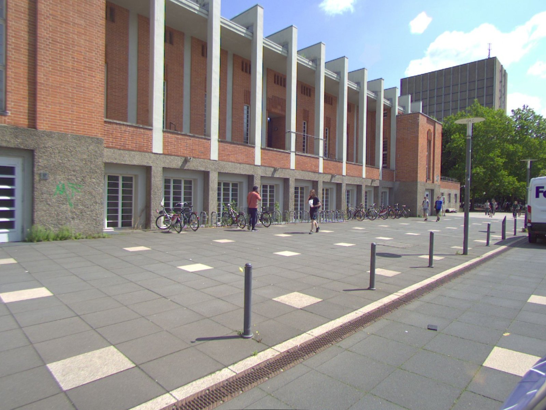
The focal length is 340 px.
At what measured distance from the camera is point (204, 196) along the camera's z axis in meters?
16.5

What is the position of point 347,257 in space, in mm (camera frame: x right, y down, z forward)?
(1934, 1289, 8780)

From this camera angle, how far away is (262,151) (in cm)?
1877

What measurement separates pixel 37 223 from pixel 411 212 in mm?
28175

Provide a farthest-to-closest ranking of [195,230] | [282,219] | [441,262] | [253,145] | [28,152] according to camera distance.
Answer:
[282,219] > [253,145] > [195,230] > [28,152] > [441,262]

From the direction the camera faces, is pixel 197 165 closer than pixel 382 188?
Yes

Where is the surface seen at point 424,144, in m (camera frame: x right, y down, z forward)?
(13.64, -5.25, 30.63)

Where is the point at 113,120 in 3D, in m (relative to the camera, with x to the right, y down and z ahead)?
(-6.13, -3.13, 12.89)

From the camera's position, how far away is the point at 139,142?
13.7 meters

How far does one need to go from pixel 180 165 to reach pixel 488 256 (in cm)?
1199

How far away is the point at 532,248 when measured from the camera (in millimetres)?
11634

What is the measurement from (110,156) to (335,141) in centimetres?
1962

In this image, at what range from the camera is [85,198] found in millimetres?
10387

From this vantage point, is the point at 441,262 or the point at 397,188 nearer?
the point at 441,262

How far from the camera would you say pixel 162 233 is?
40.6 feet

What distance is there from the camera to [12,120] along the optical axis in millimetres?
9132

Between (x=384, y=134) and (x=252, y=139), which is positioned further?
(x=384, y=134)

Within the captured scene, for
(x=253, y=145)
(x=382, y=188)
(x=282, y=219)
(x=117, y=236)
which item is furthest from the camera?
(x=382, y=188)

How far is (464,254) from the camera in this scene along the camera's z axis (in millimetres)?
9916

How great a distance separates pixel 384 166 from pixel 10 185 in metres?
29.5

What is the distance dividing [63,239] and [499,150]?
6110 centimetres

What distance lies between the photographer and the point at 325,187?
24.7 m

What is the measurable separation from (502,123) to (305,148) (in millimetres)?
45600
